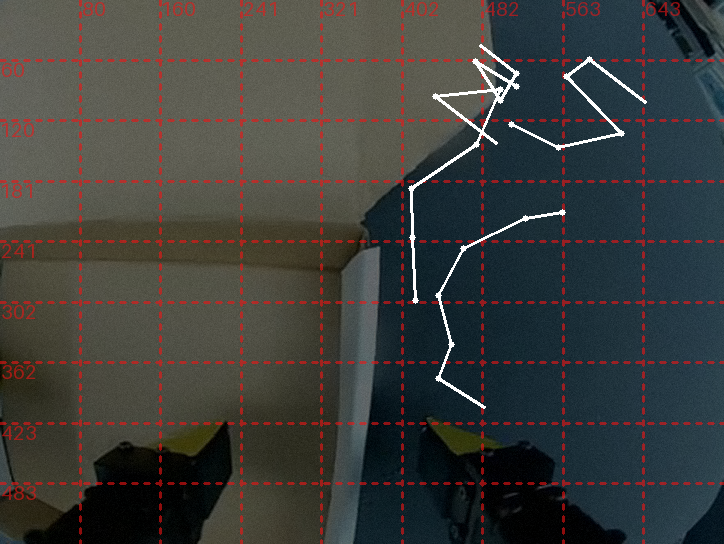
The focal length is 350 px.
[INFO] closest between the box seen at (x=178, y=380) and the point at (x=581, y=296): the box seen at (x=178, y=380)
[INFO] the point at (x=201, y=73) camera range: 12.6 cm
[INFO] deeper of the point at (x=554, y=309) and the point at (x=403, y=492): the point at (x=554, y=309)
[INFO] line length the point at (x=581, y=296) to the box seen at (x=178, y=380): 18.6 cm
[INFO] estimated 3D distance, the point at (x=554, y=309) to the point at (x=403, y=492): 10.5 cm
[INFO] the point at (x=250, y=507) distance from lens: 11.2 cm
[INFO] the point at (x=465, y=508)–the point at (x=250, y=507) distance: 8.9 cm
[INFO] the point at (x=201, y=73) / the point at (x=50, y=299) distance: 12.8 cm
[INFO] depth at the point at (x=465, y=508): 7.3 cm
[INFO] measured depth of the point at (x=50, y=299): 11.4 cm
